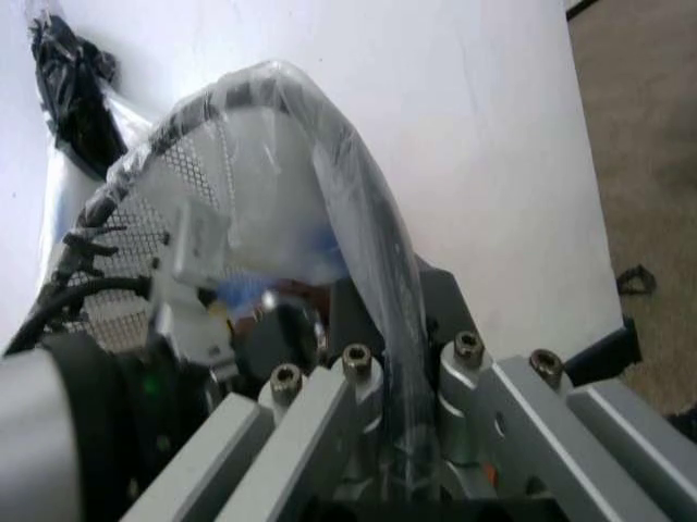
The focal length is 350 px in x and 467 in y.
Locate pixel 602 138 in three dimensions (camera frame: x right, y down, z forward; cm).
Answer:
(75.3, -27.8, 103.0)

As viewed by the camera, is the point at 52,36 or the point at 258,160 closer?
the point at 258,160

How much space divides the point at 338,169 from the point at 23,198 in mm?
479

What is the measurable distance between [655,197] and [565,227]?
18.71 inches

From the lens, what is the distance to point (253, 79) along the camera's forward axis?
120mm

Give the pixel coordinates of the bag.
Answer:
[273, 208]

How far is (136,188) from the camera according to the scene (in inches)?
6.94

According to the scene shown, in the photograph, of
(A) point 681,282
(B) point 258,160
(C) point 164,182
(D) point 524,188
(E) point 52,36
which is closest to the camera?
(B) point 258,160

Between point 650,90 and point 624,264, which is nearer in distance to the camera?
point 624,264

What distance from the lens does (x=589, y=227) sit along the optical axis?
46.7 centimetres

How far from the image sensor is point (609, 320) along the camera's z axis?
0.503m

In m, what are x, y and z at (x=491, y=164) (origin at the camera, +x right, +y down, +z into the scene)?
(0.179, -0.092, 0.434)

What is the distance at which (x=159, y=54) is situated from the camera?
0.378 metres

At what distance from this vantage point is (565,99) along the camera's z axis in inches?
16.69

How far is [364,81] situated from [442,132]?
0.339 feet

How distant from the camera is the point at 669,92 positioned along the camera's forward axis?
1.042 metres

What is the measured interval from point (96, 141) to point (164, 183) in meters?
0.271

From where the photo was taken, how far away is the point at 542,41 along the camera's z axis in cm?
40.5
